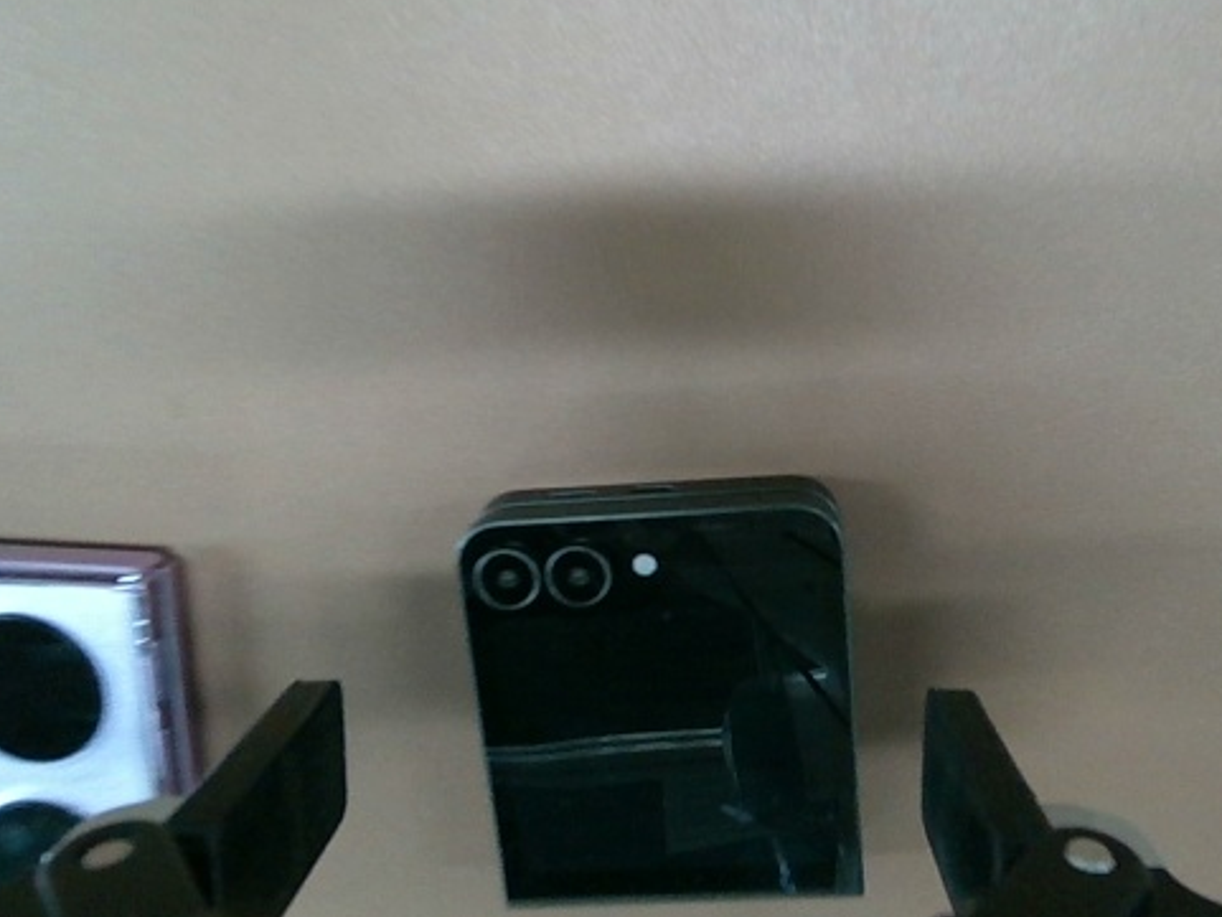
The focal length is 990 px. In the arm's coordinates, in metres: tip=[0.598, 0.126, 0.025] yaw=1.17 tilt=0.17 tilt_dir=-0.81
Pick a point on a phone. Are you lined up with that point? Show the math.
Phone: pixel (659, 628)
Spot straight below the gripper: (648, 654)
Error right in the image ~ 0.002 m
Error up in the image ~ 0.005 m
Image right, in the arm's axes = (cos(yaw), sin(yaw)) = (cos(1.17), sin(1.17)) = (0.390, 0.921)
Image up, in the arm's axes = (-sin(yaw), cos(yaw)) = (-0.921, 0.390)
Move = error right * image right + error up * image up = 0.002 * (0.390, 0.921) + 0.005 * (-0.921, 0.390) = (-0.004, 0.004) m
Goal = tip + move = (0.598, 0.126) + (-0.004, 0.004) = (0.594, 0.130) m
Distance to move = sqrt((-0.004)**2 + 0.004**2) = 0.006 m
Lined up (within 0.02 m)? 0.006 < 0.02, so yes
